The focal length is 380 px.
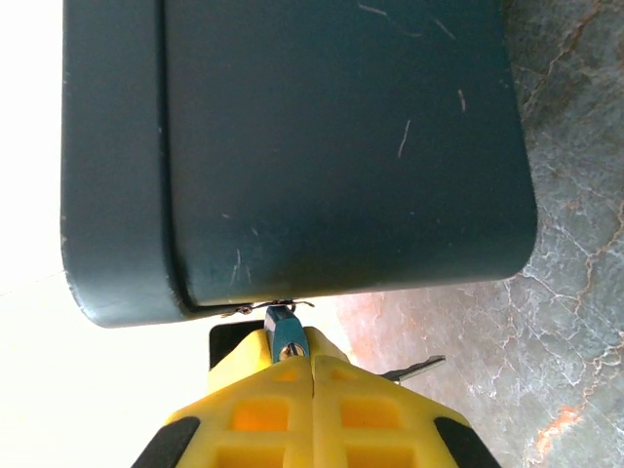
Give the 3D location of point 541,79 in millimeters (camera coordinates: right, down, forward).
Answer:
(56, -38, 94)

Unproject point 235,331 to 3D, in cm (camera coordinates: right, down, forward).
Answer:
(-4.5, 5.7, 21.5)

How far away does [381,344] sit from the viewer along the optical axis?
421 mm

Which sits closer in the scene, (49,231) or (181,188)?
(181,188)

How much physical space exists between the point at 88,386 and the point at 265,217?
874 millimetres

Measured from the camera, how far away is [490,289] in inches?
6.13

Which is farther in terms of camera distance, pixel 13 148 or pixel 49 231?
pixel 49 231

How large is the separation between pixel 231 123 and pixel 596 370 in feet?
0.42

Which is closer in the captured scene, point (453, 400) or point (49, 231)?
point (453, 400)

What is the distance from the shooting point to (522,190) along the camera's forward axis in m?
0.06

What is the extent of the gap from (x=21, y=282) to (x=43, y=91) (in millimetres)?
531

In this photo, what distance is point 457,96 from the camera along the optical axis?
0.07 meters

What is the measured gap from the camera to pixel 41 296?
82.6 cm

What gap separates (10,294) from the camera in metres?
0.83

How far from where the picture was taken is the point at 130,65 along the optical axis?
0.210ft

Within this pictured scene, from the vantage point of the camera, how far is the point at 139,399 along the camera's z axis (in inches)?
28.98

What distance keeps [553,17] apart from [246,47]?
0.07m
